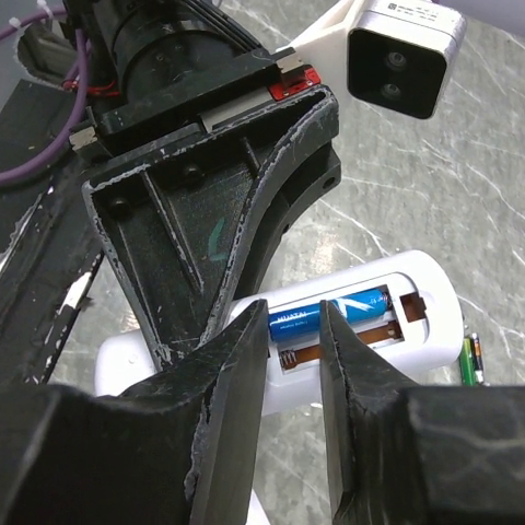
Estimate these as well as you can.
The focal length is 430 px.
How far to the left or right of where the gripper is pointing is the remote control located at (415, 288)? A rough figure will do. 4 cm to the right.
fingertips to the remote control located at (415, 288), forward component along the gripper's pointing direction only? A rough figure will do. 1 cm.
